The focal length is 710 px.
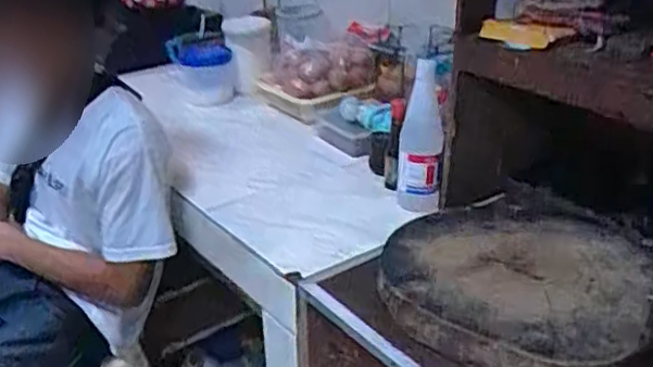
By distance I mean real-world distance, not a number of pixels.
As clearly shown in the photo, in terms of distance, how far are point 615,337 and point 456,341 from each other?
180 millimetres

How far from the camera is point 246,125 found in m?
1.54

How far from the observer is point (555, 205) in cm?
103.6

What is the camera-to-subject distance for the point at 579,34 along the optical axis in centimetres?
95.5

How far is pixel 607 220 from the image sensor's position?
1001 millimetres

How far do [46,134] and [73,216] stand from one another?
14.1cm

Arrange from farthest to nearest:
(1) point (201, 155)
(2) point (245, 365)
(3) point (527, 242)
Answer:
1. (2) point (245, 365)
2. (1) point (201, 155)
3. (3) point (527, 242)

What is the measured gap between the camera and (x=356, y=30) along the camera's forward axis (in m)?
1.54

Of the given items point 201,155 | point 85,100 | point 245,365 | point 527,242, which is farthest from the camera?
point 245,365

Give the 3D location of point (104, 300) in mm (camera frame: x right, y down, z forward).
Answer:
(-370, 195, 1198)

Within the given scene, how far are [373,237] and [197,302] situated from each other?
2.063 feet

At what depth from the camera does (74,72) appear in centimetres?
111.9

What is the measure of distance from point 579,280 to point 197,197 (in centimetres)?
62.1

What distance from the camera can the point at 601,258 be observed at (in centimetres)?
93.5

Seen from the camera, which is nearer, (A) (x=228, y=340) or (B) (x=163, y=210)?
(B) (x=163, y=210)

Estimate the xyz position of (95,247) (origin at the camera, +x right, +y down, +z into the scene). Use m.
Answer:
(-0.380, 0.105, 1.180)

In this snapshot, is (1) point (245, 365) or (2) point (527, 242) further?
(1) point (245, 365)

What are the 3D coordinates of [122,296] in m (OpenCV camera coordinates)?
(-0.346, 0.192, 1.214)

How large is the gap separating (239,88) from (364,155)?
434mm

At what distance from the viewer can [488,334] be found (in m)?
0.81

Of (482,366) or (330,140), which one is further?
(330,140)

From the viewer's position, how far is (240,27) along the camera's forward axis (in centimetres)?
160.8

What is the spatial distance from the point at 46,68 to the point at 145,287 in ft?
1.31
